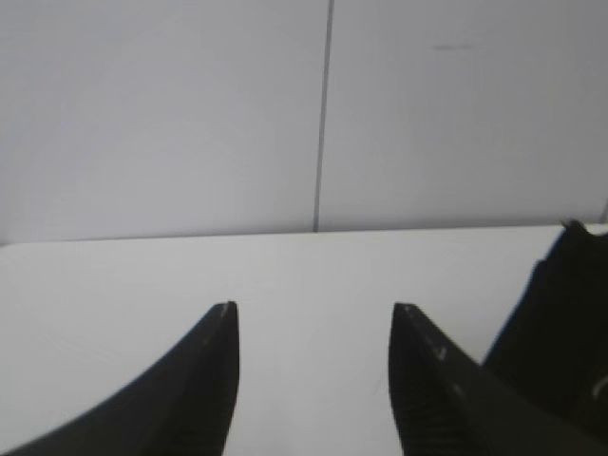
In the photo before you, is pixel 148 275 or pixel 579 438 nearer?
pixel 579 438

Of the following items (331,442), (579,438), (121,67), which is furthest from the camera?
(121,67)

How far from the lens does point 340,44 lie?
0.506 metres

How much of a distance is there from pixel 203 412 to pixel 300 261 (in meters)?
0.471

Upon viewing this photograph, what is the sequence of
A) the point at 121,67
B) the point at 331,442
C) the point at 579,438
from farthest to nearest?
the point at 121,67, the point at 331,442, the point at 579,438

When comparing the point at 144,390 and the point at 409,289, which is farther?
the point at 409,289

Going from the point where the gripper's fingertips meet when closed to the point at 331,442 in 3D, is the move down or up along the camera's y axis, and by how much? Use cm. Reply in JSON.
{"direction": "down", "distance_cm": 13.5}

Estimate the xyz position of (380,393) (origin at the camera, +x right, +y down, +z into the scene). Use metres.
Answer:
(0.061, 0.149, 0.391)

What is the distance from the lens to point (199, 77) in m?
0.503

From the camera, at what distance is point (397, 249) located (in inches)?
23.31

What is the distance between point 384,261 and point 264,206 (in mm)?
164

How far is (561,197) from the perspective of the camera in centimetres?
62.8

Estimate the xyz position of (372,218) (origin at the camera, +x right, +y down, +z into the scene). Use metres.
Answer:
(0.086, 0.005, 0.610)

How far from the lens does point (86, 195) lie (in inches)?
21.70

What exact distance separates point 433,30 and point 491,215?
257 mm

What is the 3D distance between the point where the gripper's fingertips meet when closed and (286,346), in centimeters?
32.3

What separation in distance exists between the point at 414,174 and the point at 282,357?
0.292m

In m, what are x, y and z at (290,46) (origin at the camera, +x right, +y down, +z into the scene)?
(-0.018, -0.180, 0.498)

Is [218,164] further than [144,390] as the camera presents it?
Yes

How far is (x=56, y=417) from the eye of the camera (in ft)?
1.130

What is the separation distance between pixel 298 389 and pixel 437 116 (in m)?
0.350

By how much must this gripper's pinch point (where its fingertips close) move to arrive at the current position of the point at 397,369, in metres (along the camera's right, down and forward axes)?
(0.019, 0.003, -0.011)

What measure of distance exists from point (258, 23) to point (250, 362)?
1.100 ft

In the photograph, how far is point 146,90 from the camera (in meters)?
0.503

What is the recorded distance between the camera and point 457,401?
7.5 cm

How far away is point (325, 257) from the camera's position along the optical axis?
22.40 inches

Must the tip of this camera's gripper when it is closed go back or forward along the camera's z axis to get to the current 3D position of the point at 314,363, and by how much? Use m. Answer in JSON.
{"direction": "forward", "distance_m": 0.293}
